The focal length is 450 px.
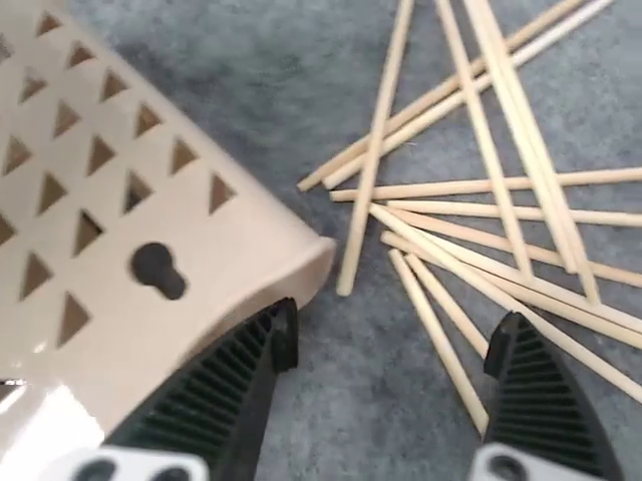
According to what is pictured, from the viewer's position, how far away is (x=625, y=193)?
20.6cm

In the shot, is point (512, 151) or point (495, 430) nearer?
point (495, 430)

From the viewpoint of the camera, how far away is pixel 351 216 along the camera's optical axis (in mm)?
195

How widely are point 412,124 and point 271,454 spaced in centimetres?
14.9

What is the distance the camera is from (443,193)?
19.9cm

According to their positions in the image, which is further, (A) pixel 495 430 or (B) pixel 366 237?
(B) pixel 366 237

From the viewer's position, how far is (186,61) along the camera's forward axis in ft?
0.706

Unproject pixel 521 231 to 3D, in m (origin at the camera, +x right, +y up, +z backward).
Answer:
(0.088, 0.002, -0.198)

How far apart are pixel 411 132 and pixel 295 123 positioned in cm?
5.3

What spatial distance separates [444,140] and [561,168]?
0.054 m

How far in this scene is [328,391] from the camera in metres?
0.175

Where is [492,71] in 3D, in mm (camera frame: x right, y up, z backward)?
(82, 77, -214)

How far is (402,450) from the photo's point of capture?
0.558 feet

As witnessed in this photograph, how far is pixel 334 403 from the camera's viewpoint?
0.174 m

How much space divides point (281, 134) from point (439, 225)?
3.18 inches

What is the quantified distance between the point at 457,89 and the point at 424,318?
0.111m

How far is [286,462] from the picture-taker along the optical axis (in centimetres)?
16.7

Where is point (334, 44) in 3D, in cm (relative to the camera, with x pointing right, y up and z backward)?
(0.8, 9.3, -22.1)

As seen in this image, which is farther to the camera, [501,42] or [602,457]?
[501,42]

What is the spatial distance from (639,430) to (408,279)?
0.106 meters

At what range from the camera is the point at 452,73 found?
0.716ft
